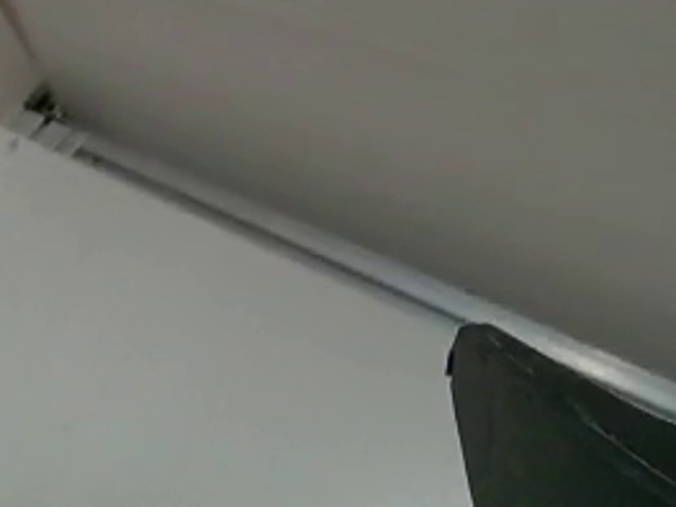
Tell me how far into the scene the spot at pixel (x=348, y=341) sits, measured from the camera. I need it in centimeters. 59.4 cm
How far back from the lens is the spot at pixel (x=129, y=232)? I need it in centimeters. 67.2 cm
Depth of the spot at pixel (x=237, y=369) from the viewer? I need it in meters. 0.597 m
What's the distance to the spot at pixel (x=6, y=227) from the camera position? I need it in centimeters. 69.5 cm
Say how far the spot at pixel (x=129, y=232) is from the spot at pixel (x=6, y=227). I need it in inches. 3.8 in
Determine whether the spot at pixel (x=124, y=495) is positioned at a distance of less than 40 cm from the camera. no
